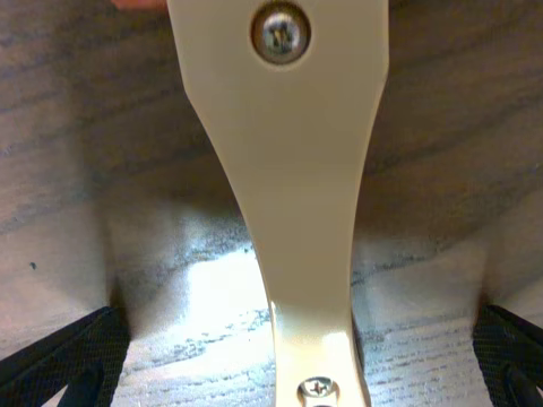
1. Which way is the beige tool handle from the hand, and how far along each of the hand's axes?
0.002 meters to the left, 0.059 meters up, 0.011 meters back
